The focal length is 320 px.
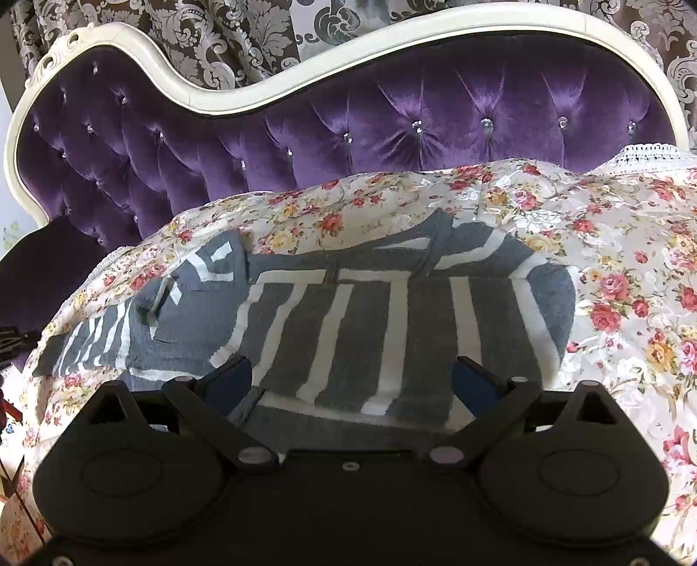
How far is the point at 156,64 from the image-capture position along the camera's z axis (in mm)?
413

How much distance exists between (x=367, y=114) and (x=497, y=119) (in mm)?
159

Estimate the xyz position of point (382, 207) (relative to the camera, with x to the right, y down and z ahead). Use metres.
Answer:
(0.030, -0.083, 0.328)

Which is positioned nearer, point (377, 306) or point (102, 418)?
point (102, 418)

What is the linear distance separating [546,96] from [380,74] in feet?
0.66

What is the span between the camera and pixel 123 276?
16.74 inches

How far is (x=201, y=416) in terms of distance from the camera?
6.8 centimetres

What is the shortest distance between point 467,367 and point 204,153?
54.0 cm

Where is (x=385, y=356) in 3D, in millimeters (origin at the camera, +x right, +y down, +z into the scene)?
(19, 40, 187)

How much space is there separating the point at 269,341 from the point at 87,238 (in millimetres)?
622

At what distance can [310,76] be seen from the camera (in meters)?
0.38

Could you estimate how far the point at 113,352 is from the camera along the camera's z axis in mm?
264

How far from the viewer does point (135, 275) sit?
0.41 m

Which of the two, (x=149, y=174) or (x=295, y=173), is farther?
(x=149, y=174)

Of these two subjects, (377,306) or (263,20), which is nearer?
(377,306)

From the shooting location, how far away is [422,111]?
13.31 inches

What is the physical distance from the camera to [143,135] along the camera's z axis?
1.537ft
